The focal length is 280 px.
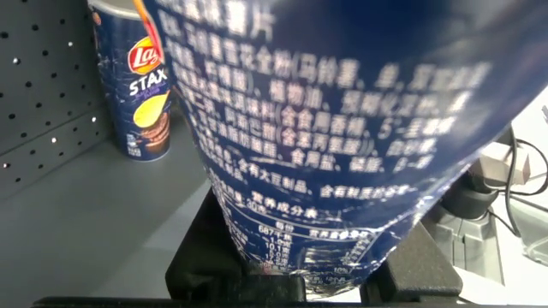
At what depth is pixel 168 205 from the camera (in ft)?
1.074

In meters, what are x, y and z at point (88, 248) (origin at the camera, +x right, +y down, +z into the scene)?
(-0.178, 0.087, 0.271)

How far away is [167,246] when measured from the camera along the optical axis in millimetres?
295

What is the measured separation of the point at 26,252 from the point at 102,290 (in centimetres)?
7.7

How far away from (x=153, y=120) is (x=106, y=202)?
0.340ft

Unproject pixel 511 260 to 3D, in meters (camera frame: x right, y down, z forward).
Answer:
(0.328, 0.141, 0.390)

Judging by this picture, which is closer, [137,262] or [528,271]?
[137,262]

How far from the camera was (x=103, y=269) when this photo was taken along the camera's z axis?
0.262 metres

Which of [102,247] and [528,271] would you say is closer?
[102,247]

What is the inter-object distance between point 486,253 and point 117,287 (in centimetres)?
45.2

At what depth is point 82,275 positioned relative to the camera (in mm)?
254

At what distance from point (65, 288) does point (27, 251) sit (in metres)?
0.052

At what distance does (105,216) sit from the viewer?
0.296 meters

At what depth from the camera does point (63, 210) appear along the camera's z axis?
288 millimetres

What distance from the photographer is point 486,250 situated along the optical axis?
1.274 ft

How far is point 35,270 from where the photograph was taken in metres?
0.246

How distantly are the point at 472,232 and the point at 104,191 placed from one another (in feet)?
1.581

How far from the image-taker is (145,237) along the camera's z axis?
0.295 meters

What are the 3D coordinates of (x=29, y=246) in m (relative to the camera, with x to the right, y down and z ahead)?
(-0.222, 0.080, 0.257)

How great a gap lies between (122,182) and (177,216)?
3.03 inches
